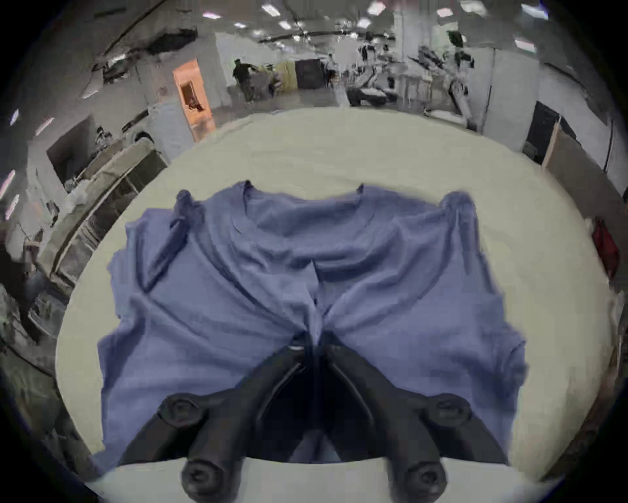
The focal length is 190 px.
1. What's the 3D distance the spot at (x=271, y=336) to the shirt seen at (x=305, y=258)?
64 millimetres
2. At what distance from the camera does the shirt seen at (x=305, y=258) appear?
145 millimetres
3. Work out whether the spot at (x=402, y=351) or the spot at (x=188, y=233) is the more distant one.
the spot at (x=188, y=233)
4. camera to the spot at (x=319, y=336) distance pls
105 millimetres
